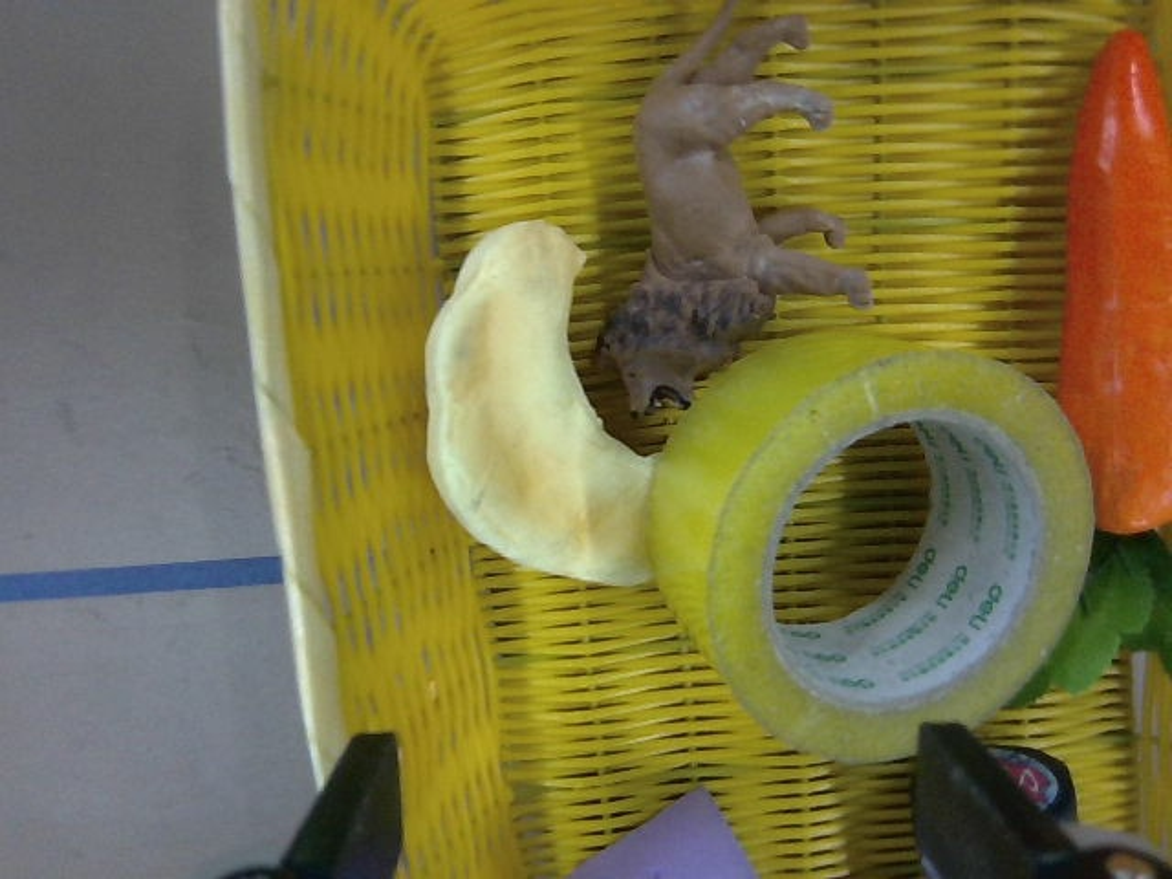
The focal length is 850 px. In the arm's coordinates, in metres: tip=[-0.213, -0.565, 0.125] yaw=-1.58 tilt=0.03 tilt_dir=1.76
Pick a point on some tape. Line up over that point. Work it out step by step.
Tape: at (965, 623)
Going straight down, the gripper lands at: (638, 576)
Error right in the image ≈ 0.093 m
Error up in the image ≈ -0.005 m
Image right, in the arm's axes = (cos(yaw), sin(yaw)) = (cos(-1.58), sin(-1.58)) = (-0.009, -1.000)
Image up, in the arm's axes = (-sin(yaw), cos(yaw)) = (1.000, -0.009)
Move = error right * image right + error up * image up = 0.093 * (-0.009, -1.000) + (-0.005) * (1.000, -0.009) = (-0.006, -0.093) m
Goal = tip + move = (-0.213, -0.565) + (-0.006, -0.093) = (-0.219, -0.658) m
Length of the move = sqrt((-0.006)^2 + (-0.093)^2) = 0.093 m
Lined up before the move (within 0.02 m)? 0.093 >= 0.02, so no
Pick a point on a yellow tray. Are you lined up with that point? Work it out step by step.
Yellow tray: at (396, 127)
Going straight down, the gripper lands at: (638, 576)
Error right in the image ≈ -0.069 m
Error up in the image ≈ 0.141 m
Image right, in the arm's axes = (cos(yaw), sin(yaw)) = (cos(-1.58), sin(-1.58)) = (-0.009, -1.000)
Image up, in the arm's axes = (-sin(yaw), cos(yaw)) = (1.000, -0.009)
Move = error right * image right + error up * image up = -0.069 * (-0.009, -1.000) + 0.141 * (1.000, -0.009) = (0.142, 0.068) m
Goal = tip + move = (-0.213, -0.565) + (0.142, 0.068) = (-0.071, -0.497) m
Length of the move = sqrt(0.142^2 + 0.068^2) = 0.157 m
Lined up (within 0.02 m)? 0.157 >= 0.02, so no
